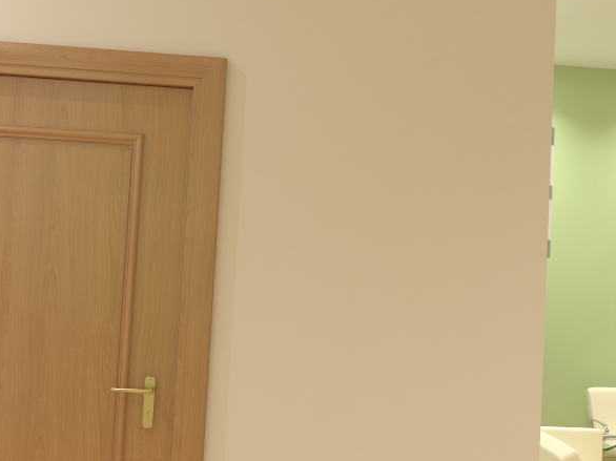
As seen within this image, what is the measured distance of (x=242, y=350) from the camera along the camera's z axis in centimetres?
285

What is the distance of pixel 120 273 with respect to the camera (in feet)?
9.44

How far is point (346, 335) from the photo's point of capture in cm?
287

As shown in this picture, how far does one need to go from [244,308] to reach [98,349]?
1.48 ft

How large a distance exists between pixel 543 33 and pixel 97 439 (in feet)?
6.17

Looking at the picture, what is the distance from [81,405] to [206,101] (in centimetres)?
99

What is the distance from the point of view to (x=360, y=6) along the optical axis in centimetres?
295

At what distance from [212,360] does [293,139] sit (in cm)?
72

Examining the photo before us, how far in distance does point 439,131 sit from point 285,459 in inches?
44.2

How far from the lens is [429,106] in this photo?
2933mm

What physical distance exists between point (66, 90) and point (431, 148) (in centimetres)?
113

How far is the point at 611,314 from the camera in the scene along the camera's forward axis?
7.01 m

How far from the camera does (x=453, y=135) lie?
115 inches

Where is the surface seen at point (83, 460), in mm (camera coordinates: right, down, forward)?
(-667, 688, 2826)

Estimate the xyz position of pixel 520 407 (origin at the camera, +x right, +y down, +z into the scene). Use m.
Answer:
(0.66, 0.56, 2.86)

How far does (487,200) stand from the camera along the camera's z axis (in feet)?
9.56

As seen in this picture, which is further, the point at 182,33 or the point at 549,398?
the point at 549,398

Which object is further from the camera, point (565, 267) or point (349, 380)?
point (565, 267)

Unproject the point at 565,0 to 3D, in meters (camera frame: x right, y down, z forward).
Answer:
(1.60, -1.43, 5.72)

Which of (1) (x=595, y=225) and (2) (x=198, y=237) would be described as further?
(1) (x=595, y=225)

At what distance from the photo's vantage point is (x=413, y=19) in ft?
9.69
